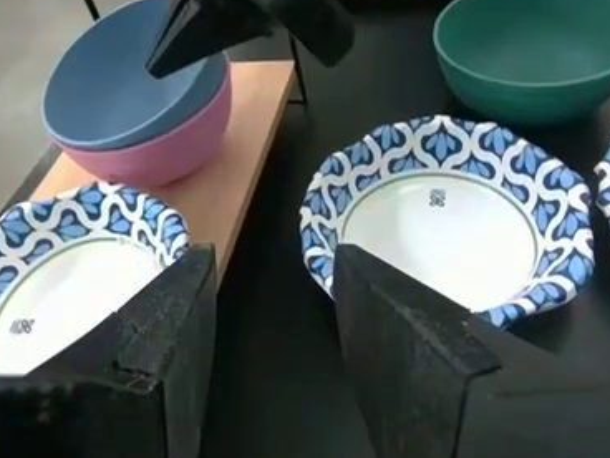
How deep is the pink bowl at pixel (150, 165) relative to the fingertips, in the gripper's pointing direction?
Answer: The along-axis distance from the fingertips to the pink bowl at pixel (150, 165) works out to 10.2 in.
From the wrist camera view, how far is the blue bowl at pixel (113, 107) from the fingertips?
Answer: From the end effector fingertips to the blue bowl at pixel (113, 107) it is 14.0 in.
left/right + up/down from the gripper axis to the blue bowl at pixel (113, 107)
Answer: The sideways and vertical offset from the gripper's axis to the blue bowl at pixel (113, 107) is 4.1 in to the left and 1.7 in down.
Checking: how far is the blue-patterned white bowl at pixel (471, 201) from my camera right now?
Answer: The estimated depth of the blue-patterned white bowl at pixel (471, 201) from the camera is 15.7 in.
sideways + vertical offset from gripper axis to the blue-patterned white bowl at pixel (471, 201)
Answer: The in-plane displacement from the gripper axis to the blue-patterned white bowl at pixel (471, 201) amounts to 6.7 in to the right and 4.0 in down.
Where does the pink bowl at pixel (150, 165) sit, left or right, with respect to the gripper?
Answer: To grasp the pink bowl at pixel (150, 165), the jaws have to slide left.
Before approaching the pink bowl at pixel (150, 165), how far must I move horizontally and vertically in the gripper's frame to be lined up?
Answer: Aligning the claw with the pink bowl at pixel (150, 165) in the gripper frame takes 2.5 in to the left and 2.7 in down.
